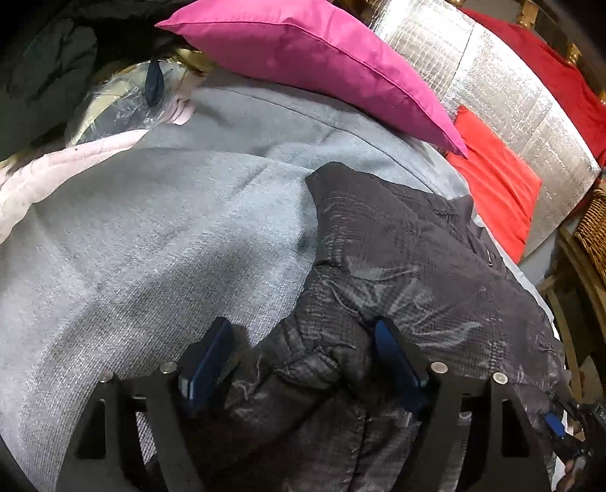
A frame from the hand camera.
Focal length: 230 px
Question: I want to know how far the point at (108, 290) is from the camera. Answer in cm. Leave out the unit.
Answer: 10

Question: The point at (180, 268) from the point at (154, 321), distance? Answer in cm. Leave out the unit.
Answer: 4

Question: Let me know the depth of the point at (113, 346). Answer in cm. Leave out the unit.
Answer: 8

